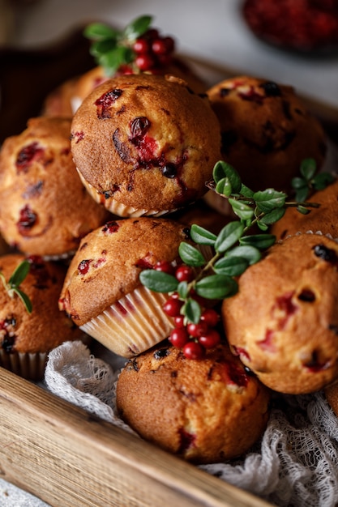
1. What's the end-to-end length of the green leaf at [216, 287]?
About 1.8 cm, I think.
2. How wide is the muffin at [194, 403], so I know how far to open the claw?
I'd say 6.8 cm.
3. Not the length, the width: how wide is the green leaf at [216, 287]?
It measures about 1.0 cm.
